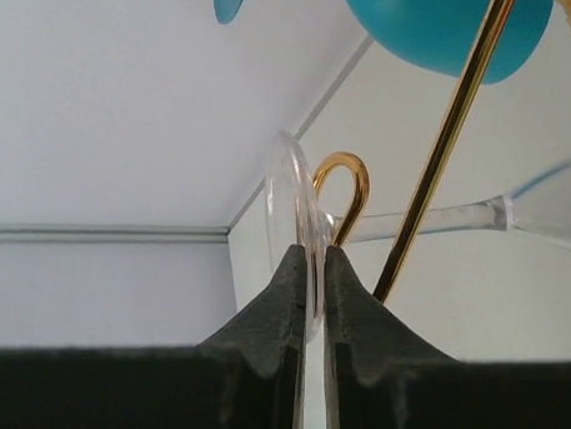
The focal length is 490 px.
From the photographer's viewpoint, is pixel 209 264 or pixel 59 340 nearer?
pixel 59 340

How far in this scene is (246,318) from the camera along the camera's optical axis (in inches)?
3.61

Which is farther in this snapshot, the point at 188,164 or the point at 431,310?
the point at 188,164

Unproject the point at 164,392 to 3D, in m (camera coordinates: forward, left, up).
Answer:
(0.034, 0.008, -0.012)

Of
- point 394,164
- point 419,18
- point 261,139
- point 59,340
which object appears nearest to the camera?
point 419,18

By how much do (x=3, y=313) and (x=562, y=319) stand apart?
91.1 cm

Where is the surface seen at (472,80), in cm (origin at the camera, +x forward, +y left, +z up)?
(9.9, -3.9, 2.8)

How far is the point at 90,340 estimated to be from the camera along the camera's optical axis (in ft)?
3.13

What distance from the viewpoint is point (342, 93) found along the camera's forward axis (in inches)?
26.96

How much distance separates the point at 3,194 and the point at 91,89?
322mm

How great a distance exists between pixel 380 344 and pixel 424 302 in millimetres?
465

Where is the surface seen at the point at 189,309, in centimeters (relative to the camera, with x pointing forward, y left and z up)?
(105.7, 20.2, -20.0)

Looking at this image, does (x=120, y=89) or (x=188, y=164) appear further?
(x=188, y=164)

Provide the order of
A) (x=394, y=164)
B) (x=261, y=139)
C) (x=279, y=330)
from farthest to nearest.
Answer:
(x=261, y=139) > (x=394, y=164) > (x=279, y=330)

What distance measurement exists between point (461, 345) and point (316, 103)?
0.43m

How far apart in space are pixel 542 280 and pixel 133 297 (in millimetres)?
829

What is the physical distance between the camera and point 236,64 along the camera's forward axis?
2.181 feet

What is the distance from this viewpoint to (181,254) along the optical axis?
110.5 cm

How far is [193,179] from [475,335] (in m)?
0.61

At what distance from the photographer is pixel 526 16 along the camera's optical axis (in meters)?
0.25

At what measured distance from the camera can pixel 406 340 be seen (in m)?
0.08

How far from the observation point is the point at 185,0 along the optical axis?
0.56 meters

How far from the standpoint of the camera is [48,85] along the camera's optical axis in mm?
646
